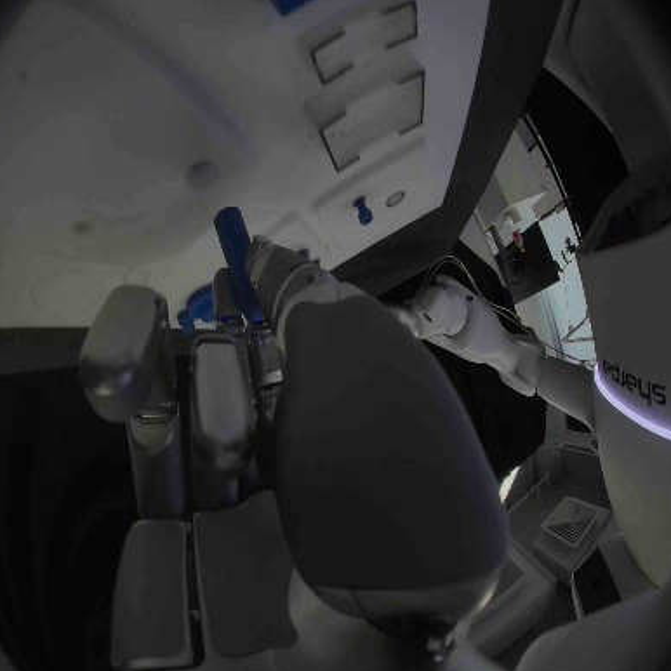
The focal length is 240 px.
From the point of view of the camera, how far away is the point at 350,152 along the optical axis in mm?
133

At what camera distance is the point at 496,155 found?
0.238m

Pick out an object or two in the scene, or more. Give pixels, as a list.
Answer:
- slim blue peg (233, 249)
- white task board (94, 138)

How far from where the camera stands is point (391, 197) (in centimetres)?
23.1

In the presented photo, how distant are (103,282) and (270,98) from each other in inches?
6.22

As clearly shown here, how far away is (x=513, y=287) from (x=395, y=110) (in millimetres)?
1807

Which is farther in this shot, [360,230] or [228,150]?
[360,230]

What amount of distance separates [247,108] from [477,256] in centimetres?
165.2

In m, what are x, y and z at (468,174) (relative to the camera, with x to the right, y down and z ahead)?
(0.178, -0.169, 0.258)

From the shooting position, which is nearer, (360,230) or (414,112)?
(414,112)

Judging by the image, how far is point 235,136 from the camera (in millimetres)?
100

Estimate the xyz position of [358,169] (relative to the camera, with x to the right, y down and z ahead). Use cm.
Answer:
(2.1, -10.9, 17.6)

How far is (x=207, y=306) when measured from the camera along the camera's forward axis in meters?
0.228

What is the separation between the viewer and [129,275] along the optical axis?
0.433ft

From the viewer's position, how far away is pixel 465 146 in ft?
0.650

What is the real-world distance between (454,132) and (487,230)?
1643mm

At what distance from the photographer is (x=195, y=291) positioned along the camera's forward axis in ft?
0.697
